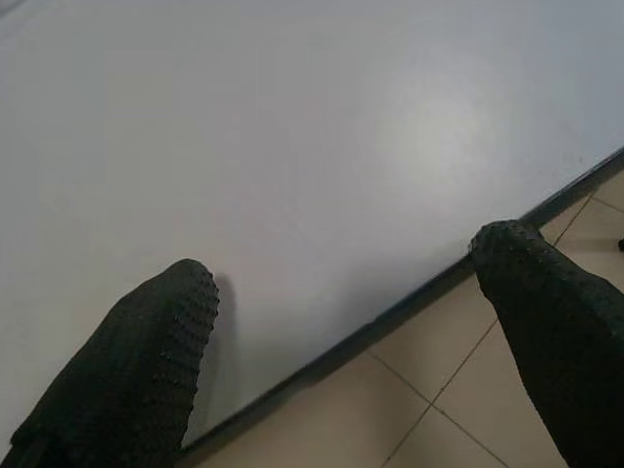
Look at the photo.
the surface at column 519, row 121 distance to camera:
13.3 centimeters
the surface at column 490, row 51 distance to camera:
14.7 centimeters
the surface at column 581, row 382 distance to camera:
6.4 centimeters
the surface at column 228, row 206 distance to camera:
13.4 centimeters
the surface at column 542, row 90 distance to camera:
13.7 centimeters
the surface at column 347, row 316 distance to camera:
11.3 centimeters
